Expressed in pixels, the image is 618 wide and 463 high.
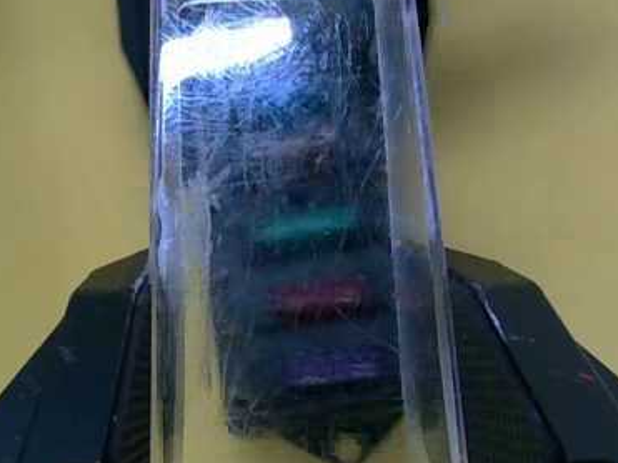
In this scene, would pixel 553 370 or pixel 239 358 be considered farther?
pixel 239 358

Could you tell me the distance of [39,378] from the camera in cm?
6.5

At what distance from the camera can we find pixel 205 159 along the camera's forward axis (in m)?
0.10

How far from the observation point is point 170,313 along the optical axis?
0.09m

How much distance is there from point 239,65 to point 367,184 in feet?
0.09

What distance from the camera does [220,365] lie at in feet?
0.30

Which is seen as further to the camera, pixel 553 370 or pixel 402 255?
pixel 402 255

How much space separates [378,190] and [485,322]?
30 mm

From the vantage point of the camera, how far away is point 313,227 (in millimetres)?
97

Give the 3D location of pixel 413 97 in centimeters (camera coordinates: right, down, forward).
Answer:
(1.6, -2.1, 10.2)

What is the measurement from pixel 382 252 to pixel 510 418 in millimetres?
33

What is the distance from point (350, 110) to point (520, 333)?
45 mm

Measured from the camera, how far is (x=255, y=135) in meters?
0.10

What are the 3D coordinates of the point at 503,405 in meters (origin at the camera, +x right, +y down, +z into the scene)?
(0.020, 0.018, 0.071)

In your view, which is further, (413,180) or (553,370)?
(413,180)

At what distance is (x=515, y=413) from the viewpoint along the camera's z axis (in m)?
0.07

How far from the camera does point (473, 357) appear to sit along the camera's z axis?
0.259 ft

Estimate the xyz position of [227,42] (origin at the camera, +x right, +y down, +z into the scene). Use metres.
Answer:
(-0.013, -0.030, 0.102)

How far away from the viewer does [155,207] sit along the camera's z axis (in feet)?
0.31

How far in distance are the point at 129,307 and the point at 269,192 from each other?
3.1 centimetres

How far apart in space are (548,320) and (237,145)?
50mm
